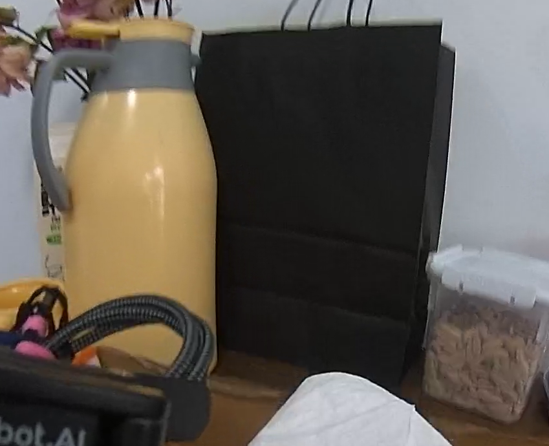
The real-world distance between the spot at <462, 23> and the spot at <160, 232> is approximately 36.6 cm.
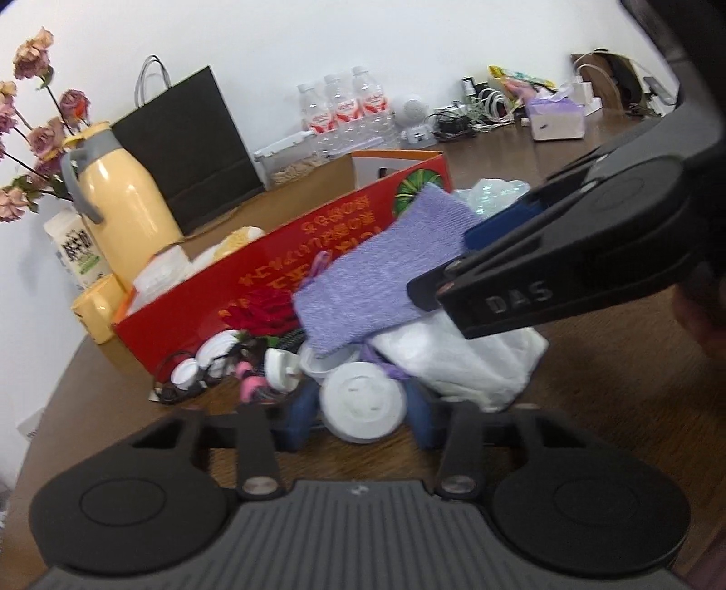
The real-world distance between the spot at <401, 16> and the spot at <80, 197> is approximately 77.2 cm.
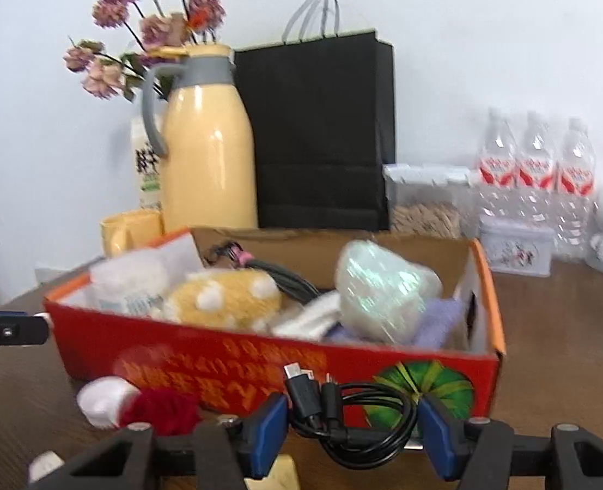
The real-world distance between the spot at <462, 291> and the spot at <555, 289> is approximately 16.7 cm.
